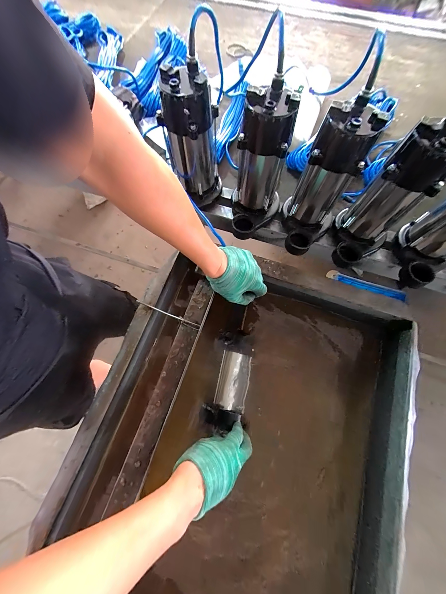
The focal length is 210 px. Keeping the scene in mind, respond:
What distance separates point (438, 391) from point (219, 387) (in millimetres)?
1474

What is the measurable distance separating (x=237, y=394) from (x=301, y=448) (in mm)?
217

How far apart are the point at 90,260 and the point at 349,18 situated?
1.717 meters

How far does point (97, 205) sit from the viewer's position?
1.554 metres

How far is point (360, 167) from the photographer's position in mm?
354

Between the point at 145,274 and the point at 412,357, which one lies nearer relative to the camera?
the point at 412,357

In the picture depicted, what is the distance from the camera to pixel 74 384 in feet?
1.880

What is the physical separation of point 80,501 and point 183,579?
27.3 cm

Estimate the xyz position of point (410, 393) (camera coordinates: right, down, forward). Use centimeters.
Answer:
(38.5, 19.8, 43.4)

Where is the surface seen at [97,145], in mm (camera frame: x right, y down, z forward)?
(-123, -148, 207)

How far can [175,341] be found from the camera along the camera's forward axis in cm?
44.8

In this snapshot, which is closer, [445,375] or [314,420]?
[314,420]

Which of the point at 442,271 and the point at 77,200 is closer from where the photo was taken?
the point at 442,271

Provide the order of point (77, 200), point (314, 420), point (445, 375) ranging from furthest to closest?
point (77, 200) → point (445, 375) → point (314, 420)

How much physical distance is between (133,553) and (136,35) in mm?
1700

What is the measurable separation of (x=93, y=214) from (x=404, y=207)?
1.810m

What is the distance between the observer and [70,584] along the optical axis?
197 millimetres

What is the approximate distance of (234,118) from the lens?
672mm

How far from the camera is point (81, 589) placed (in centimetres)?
19.7

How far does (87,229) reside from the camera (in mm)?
1576

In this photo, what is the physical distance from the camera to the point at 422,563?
95.0 cm

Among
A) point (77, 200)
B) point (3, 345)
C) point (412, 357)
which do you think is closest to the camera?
point (3, 345)

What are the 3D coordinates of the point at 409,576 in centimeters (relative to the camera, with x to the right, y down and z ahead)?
(83.5, 125.1, 94.4)
